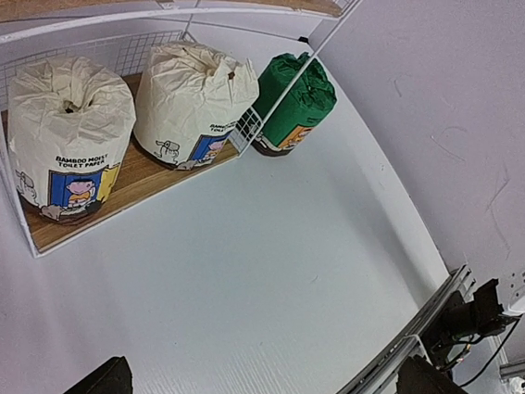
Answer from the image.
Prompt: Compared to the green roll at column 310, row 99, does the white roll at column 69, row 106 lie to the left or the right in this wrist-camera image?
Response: left

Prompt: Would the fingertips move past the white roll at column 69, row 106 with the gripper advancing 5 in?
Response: no

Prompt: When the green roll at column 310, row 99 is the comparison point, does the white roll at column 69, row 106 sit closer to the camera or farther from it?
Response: closer

